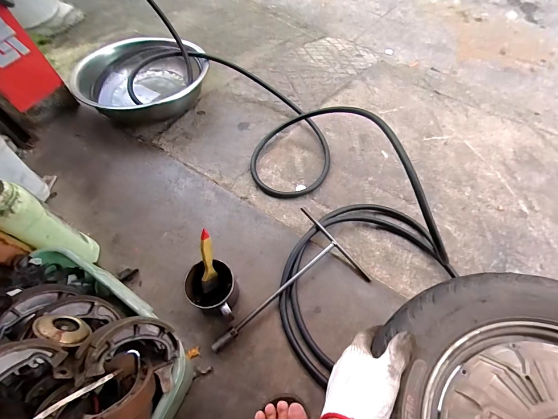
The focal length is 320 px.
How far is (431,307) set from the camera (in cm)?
39.9

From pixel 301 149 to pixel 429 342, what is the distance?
1.852 ft

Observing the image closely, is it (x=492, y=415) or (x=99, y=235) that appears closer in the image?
(x=492, y=415)

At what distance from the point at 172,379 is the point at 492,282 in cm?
42.4

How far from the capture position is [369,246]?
26.58 inches

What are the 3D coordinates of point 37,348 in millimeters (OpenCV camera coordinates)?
(-255, 147, 340)

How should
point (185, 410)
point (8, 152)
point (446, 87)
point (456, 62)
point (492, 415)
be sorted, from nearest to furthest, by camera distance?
point (492, 415)
point (185, 410)
point (8, 152)
point (446, 87)
point (456, 62)

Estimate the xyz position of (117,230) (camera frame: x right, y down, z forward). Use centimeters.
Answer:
(-34.6, 4.6, 68.9)

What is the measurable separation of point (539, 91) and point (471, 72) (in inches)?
9.69

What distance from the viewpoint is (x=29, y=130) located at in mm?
831

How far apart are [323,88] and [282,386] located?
2.752 feet

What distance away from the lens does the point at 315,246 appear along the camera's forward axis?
2.179ft

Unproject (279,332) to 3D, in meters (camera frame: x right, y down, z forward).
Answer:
(0.001, 0.223, 0.582)

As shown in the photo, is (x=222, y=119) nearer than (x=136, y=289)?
No

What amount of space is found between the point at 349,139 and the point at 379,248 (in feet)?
1.11

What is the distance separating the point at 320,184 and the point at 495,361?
48.9 centimetres

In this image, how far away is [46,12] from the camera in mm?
1468

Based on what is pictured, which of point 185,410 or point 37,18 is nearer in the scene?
point 185,410

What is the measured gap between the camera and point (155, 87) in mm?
957

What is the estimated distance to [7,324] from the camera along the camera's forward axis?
0.40m

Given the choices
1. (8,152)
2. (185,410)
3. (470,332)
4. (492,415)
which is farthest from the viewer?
(8,152)

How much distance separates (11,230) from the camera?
0.50m

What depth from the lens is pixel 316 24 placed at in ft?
4.85
